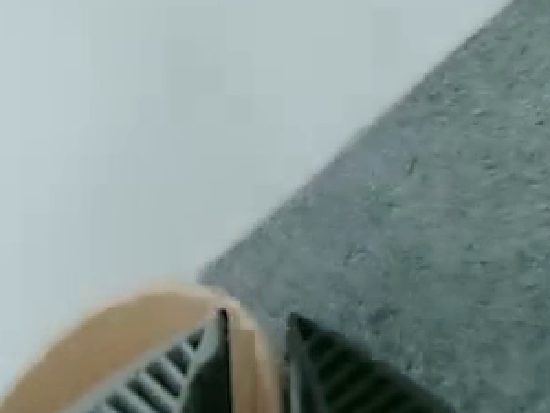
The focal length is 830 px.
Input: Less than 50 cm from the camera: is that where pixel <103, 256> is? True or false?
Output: true
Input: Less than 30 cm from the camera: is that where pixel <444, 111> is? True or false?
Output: false
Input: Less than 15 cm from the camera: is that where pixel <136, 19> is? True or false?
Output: false
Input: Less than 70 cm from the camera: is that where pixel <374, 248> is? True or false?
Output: true
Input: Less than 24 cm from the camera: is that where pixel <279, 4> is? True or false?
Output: false
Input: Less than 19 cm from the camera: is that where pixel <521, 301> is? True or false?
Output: false
